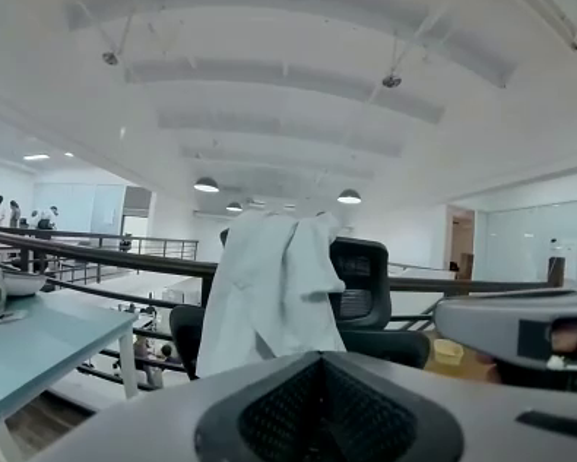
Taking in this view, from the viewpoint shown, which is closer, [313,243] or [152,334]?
[313,243]

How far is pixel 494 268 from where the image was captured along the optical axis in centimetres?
378.8

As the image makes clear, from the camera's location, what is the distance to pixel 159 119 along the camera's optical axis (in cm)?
470.6

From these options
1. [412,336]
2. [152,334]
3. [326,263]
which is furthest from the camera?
[152,334]

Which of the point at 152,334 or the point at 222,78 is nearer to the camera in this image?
the point at 152,334

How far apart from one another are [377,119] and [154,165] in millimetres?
5405

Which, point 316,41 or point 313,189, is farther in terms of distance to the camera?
point 313,189

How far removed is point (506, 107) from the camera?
6.592 feet

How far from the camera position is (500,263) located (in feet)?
11.946

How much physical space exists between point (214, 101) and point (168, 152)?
228.5cm

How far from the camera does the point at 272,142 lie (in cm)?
524.8

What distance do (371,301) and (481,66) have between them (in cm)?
370.3

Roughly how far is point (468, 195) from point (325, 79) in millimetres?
3142

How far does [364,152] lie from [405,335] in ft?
17.808

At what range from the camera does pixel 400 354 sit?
1.105 ft

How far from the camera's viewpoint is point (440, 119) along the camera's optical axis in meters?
3.410

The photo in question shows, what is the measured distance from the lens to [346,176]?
616.3cm

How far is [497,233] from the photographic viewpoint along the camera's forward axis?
380.5cm

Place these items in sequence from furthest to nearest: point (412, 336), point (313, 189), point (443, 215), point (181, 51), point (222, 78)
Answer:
point (313, 189)
point (443, 215)
point (222, 78)
point (181, 51)
point (412, 336)

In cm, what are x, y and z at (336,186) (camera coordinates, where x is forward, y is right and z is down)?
(695.3, 154.6, -146.5)

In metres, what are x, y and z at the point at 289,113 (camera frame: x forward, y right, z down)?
(4.345, -0.015, -2.475)

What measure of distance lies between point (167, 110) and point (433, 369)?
5.952 m

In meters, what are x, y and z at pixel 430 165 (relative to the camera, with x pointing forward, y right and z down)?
(3.920, 2.913, -1.395)
